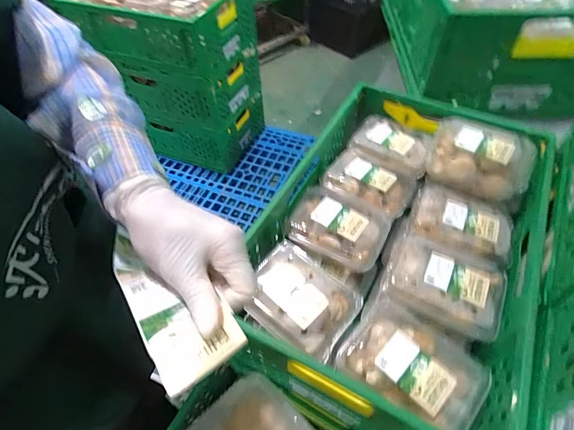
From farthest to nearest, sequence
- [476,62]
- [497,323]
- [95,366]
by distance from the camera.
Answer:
[476,62]
[497,323]
[95,366]

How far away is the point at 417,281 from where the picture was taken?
20.53 inches

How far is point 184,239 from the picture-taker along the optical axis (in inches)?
9.07

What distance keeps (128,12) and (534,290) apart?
131.8 cm

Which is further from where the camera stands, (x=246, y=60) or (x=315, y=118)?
(x=315, y=118)

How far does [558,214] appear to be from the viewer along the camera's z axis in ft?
1.687

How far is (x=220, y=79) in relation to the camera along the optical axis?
3.996 feet

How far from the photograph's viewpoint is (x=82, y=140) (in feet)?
0.887

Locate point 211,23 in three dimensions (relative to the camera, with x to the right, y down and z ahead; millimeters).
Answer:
(-243, -619, 1071)

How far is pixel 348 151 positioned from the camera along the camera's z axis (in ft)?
2.385

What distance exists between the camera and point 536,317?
439 mm

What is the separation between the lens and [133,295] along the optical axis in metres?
0.237

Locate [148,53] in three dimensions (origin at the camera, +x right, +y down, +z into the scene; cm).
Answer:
(-47.7, -55.6, 113.9)

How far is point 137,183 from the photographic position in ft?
0.812

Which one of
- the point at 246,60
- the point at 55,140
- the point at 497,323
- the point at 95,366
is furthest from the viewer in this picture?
the point at 246,60

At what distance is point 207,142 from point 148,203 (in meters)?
1.239

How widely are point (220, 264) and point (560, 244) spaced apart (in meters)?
0.483

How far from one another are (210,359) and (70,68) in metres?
0.272

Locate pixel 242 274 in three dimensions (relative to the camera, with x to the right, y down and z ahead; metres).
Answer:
(-0.032, 0.043, 0.237)

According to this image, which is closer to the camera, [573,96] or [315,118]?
[573,96]

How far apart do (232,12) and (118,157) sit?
113.2 centimetres

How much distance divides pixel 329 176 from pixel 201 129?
828mm

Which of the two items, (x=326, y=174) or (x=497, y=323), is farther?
(x=326, y=174)
